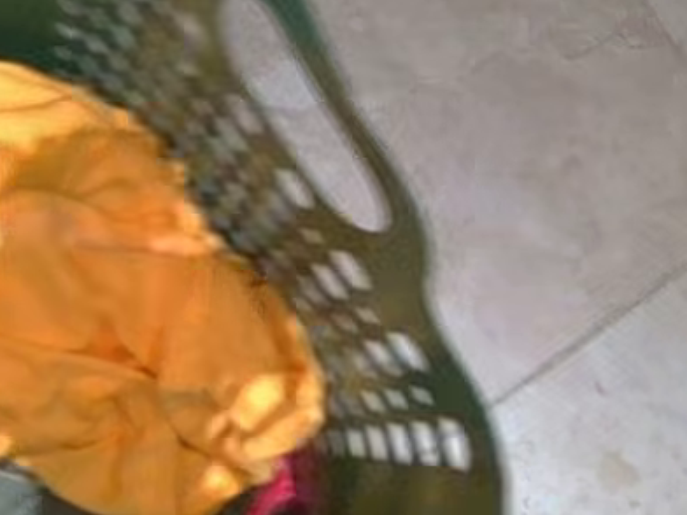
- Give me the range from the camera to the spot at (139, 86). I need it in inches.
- 22.2in
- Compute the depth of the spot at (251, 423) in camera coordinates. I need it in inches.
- 21.4in
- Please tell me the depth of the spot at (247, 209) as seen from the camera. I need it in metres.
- 0.519m
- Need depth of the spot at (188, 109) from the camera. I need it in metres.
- 0.522m
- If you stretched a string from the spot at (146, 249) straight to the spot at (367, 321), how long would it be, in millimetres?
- 120mm
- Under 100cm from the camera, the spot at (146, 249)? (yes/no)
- yes
